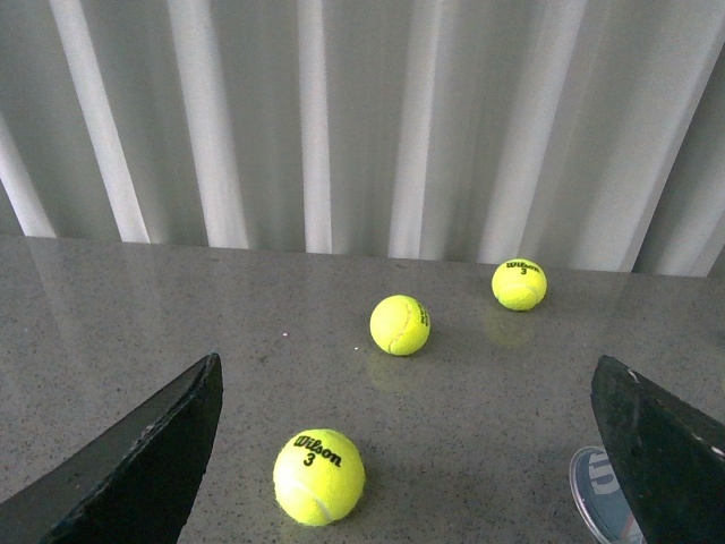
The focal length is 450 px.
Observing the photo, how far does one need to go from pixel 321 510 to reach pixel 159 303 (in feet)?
1.232

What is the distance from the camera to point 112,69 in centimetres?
56.8

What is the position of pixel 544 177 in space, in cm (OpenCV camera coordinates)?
(25.4, -14.1, 62.8)

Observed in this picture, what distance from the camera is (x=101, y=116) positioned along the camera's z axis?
1.952ft

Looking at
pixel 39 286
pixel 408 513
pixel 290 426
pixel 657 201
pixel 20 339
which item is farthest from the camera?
pixel 657 201

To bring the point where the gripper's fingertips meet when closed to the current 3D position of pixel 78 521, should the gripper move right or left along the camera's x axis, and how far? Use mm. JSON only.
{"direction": "left", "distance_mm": 45}

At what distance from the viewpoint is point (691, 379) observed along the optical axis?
50.7 centimetres

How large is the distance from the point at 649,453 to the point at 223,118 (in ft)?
2.034

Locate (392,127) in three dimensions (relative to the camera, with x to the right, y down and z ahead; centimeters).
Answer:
(4.1, -20.4, 61.1)

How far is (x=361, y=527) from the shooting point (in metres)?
0.341

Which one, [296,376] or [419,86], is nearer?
[296,376]

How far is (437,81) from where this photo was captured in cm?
56.0

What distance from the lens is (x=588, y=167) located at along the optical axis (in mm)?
635

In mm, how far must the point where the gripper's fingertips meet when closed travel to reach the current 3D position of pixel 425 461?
327

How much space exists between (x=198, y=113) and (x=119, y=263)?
9.71 inches

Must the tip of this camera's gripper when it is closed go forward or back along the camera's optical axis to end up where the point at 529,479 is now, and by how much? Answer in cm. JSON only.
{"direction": "forward", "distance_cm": 28.1}

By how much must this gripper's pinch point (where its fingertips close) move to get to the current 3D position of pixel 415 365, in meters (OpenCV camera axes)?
(0.050, 0.075, 0.400)

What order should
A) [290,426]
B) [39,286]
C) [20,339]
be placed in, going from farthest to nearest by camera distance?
[39,286] > [20,339] > [290,426]

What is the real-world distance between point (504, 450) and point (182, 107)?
1.886 feet

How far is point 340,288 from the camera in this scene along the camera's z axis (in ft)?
2.070

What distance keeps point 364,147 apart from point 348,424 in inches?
15.00

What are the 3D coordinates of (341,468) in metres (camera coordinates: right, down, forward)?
(-0.015, 0.136, 0.322)

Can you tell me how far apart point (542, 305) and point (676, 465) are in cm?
58.4

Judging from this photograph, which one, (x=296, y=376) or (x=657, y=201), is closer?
(x=296, y=376)

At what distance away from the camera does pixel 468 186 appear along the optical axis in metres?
0.659

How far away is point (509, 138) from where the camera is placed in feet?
2.015

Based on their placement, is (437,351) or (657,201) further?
(657,201)
